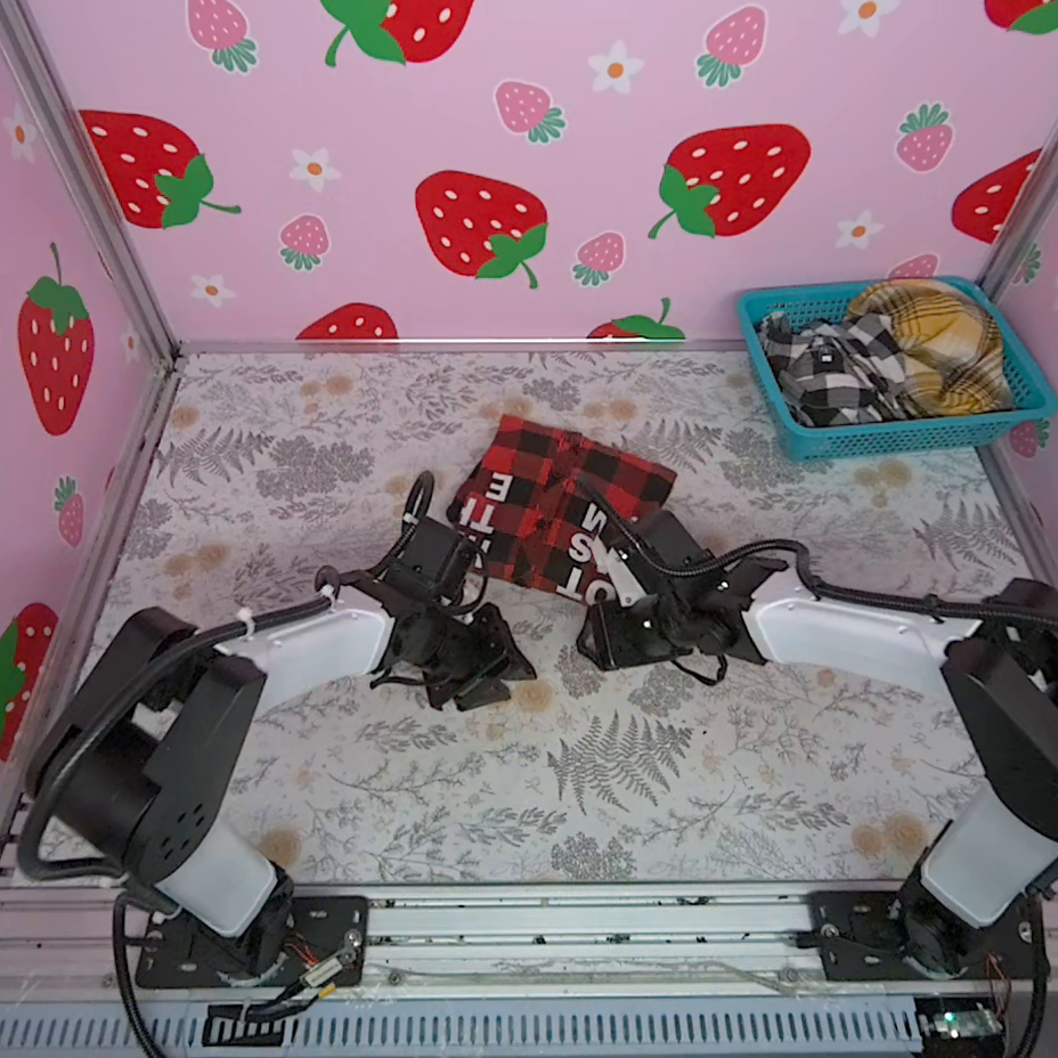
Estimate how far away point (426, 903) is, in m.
0.787
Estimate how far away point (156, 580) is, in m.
0.993
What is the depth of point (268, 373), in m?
1.205
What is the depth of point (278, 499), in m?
1.067
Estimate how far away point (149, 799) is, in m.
0.449
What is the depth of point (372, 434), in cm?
113.2
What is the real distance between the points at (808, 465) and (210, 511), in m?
0.775
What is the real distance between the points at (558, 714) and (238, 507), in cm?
47.9
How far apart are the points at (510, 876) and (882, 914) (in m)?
0.343
